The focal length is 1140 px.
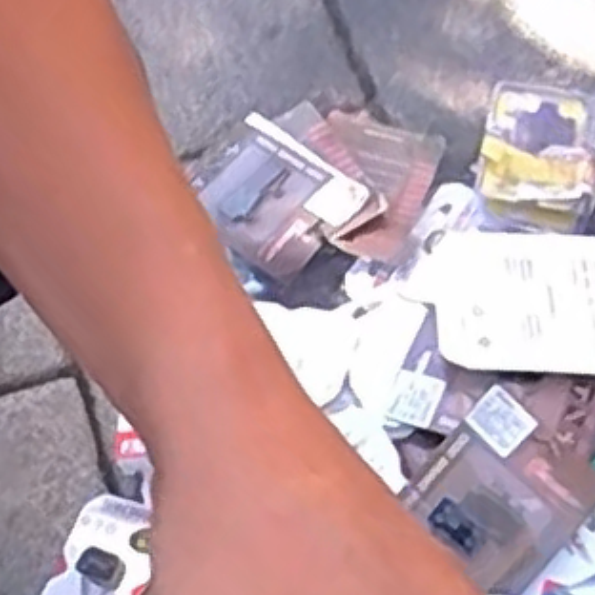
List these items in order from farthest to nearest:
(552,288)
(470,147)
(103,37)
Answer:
(470,147), (552,288), (103,37)

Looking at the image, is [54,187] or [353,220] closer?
[54,187]

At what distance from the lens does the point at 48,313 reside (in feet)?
1.144

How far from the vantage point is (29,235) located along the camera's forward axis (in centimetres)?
33.6

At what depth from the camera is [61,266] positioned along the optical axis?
328mm

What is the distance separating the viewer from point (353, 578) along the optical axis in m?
0.279

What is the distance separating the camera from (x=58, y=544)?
67.1 cm

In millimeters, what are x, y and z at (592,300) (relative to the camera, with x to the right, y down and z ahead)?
(175, 2, 680)

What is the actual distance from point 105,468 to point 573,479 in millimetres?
274

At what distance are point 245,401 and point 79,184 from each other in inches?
3.29

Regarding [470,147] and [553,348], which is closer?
[553,348]

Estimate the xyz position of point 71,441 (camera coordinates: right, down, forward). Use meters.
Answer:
(-0.139, 0.088, 0.698)

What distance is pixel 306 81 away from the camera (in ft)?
2.656

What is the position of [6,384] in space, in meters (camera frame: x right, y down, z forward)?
(-0.184, 0.055, 0.718)

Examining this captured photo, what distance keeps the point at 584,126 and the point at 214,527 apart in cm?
54.7

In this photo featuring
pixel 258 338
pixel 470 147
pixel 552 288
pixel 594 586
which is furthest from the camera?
pixel 470 147

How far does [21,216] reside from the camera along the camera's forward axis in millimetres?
335

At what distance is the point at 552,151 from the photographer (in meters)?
0.748

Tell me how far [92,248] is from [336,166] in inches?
17.50

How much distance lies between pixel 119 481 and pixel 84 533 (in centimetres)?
3.6

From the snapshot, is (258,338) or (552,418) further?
(552,418)

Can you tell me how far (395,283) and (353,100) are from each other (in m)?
0.161

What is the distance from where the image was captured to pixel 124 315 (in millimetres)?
313
